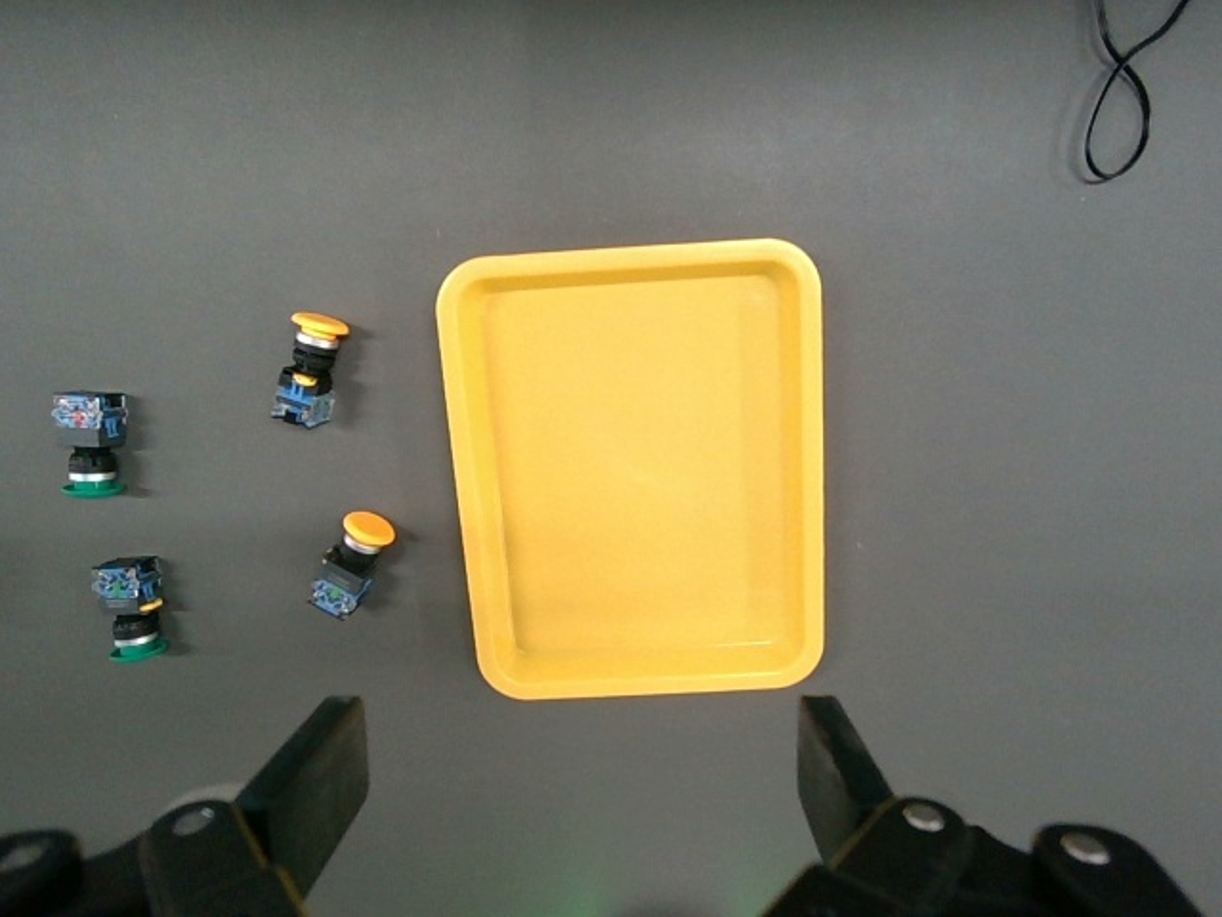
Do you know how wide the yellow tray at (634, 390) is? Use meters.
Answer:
About 0.263m.
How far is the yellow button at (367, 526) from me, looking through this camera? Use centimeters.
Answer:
56.1cm from the camera.
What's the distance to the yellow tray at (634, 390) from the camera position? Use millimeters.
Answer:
Around 547mm.
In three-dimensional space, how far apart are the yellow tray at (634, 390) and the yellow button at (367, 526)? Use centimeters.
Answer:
My estimate is 22.7cm.
